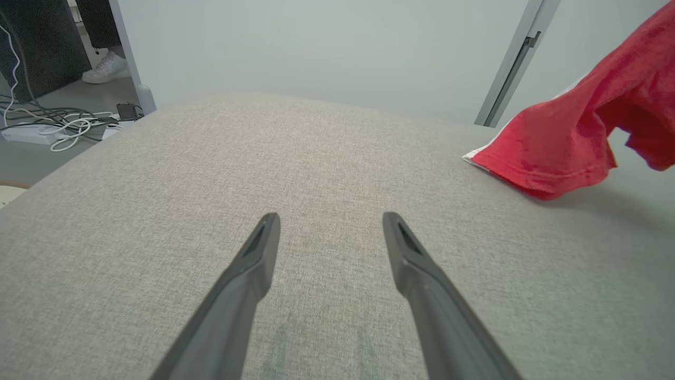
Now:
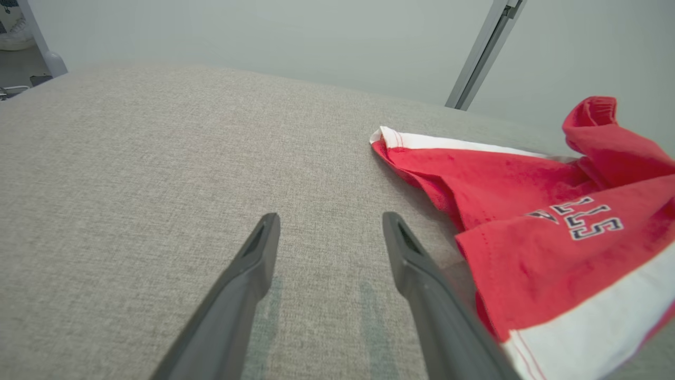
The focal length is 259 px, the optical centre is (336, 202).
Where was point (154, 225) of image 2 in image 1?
[274, 192]
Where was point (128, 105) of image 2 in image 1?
[235, 122]
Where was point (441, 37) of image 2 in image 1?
[468, 65]
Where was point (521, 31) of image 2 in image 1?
[542, 57]
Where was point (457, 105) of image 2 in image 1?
[486, 123]
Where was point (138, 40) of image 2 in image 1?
[214, 76]
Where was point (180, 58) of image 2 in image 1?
[246, 90]
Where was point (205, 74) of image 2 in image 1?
[281, 101]
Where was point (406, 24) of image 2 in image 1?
[436, 56]
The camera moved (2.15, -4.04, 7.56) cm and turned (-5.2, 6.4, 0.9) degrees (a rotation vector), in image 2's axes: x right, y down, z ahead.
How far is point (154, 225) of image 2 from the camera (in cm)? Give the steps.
Match in image 1: (274, 192)
Lens distortion: small
Without the rotation = (274, 192) rotated by (5.2, -6.4, -0.9) degrees = (241, 169)
Shift in x = 241 - 154 = 87 px
Pixels from centre = 241 - 336 = -95 px
Depth = (focal length * move right - pixels from centre * move ahead) / shift = (259 * 2.15 - (-95) * 7.56) / 87 = (556.85 - (-718.2)) / 87 = 1275.05 / 87 = 14.7 cm
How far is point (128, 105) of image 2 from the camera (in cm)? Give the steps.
Match in image 1: (235, 122)
Lens distortion: too large to triangulate
Depth by eye ~ 22.3 cm
